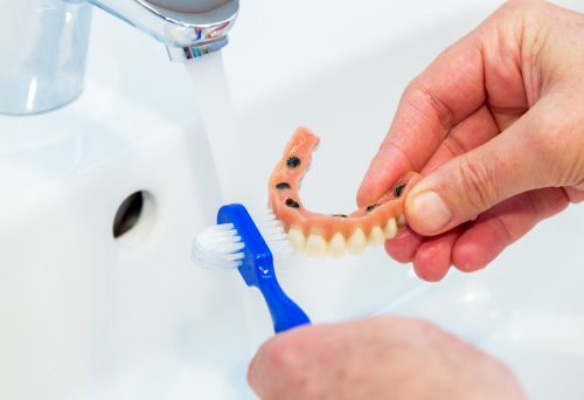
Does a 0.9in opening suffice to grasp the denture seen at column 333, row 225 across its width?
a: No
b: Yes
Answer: a: No
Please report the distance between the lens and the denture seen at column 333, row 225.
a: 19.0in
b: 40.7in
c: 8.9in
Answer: a: 19.0in
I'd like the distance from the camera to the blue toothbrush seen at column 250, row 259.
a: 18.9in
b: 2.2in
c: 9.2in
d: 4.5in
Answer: a: 18.9in
